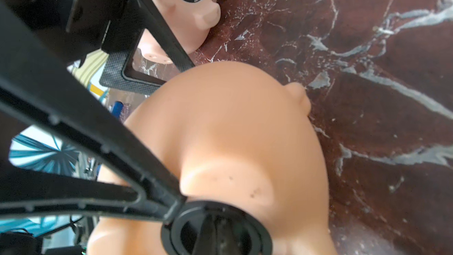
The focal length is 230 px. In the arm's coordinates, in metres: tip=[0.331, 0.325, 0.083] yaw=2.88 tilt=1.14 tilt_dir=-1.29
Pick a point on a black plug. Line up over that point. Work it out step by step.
Black plug: pixel (260, 245)
Going straight down, the gripper lands at: (215, 228)
Gap right in the picture ~ 0.020 m
Gap up in the picture ~ -0.004 m
Picture right, in the arm's axes = (cos(yaw), sin(yaw)) = (cos(2.88), sin(2.88)) = (-0.966, 0.259)
Picture up, in the arm's axes = (-sin(yaw), cos(yaw)) = (-0.259, -0.966)
Move = gap right * picture right + gap up * picture up = 0.020 * (-0.966, 0.259) + (-0.004) * (-0.259, -0.966) = (-0.018, 0.009) m
New position = tip + move = (0.331, 0.325) + (-0.018, 0.009) = (0.313, 0.334) m
Distance to move = sqrt((-0.018)**2 + 0.009**2) = 0.02012 m
Lined up already (within 0.02 m)? 0.02012 >= 0.02, so no
